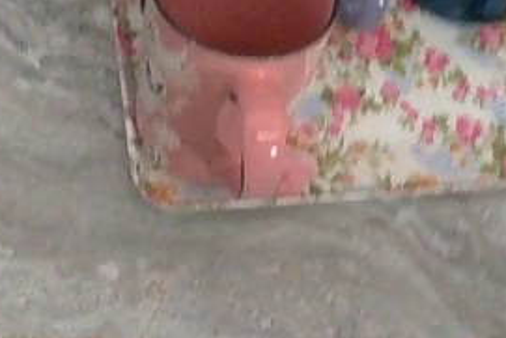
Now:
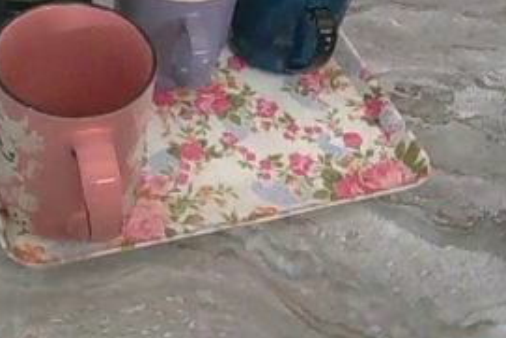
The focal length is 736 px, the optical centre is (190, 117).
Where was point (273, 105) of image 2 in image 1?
[444, 58]
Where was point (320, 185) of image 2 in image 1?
[488, 158]
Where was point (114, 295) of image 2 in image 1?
[248, 251]
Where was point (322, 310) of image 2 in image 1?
[476, 303]
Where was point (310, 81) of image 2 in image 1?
[489, 34]
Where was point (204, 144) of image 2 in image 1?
[362, 93]
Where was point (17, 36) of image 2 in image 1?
out of view
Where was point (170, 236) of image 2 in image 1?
[315, 194]
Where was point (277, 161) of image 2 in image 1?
[442, 124]
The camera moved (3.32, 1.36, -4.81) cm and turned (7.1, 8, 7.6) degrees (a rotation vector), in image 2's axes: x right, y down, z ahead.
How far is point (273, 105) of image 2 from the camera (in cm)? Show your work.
Match in image 1: (444, 58)
Lens distortion: small
Corrected for the turn = (444, 58) rotated by (-7.1, -8, -7.6) degrees = (329, 125)
Parallax in x = 329 − 273 = 56 px
Pixels from centre = 329 − 190 = 139 px
Depth = (focal length × move right − pixels from centre × move ahead) / parallax = (736 × 3.32 − 139 × (-4.81)) / 56 = (2443.52 − (-668.59)) / 56 = 3112.11 / 56 = 55.6 cm
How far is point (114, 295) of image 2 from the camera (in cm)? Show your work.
Match in image 1: (248, 251)
Lens distortion: small
Corrected for the turn = (248, 251) rotated by (-7.1, -8, -7.6) degrees = (169, 345)
Parallax in x = 169 − 114 = 55 px
Pixels from centre = 169 − 190 = -21 px
Depth = (focal length × move right − pixels from centre × move ahead) / parallax = (736 × 3.32 − (-21) × (-4.81)) / 55 = (2443.52 − 101.01) / 55 = 2342.51 / 55 = 42.6 cm
